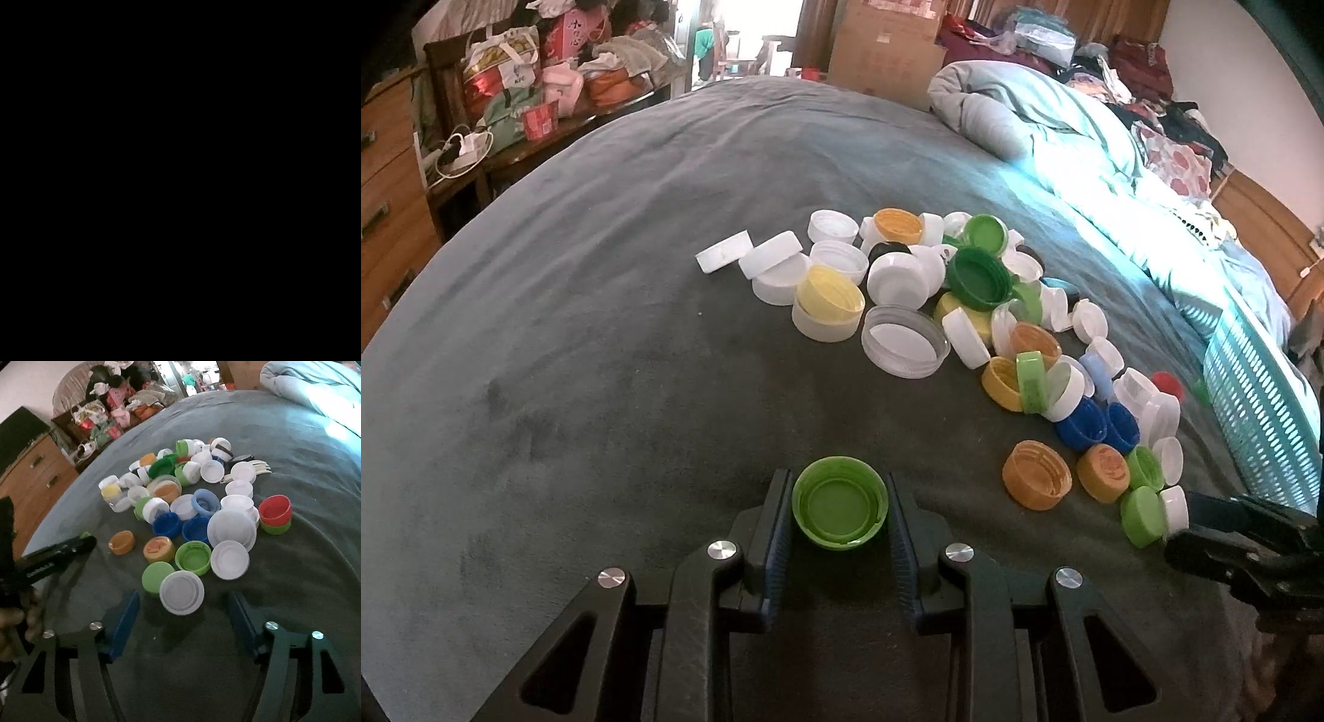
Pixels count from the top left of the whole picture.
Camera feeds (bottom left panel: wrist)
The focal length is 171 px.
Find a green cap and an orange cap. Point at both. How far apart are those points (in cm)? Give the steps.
Green cap: pixel (156, 576), depth ≈ 13.6 cm
Orange cap: pixel (159, 549), depth ≈ 15.7 cm
Offset across the image ≈ 2.2 cm
Depth offset = 15.7 - 13.6 = 2.1 cm
Total distance = sqrt(offset across the image^2 + depth offset^2) = sqrt(2.2^2 + 2.1^2) = 3.0 cm
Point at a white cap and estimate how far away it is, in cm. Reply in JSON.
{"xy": [182, 593], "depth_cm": 11.6}
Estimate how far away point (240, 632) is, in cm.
8.3
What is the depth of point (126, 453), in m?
0.39
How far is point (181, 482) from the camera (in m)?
0.20
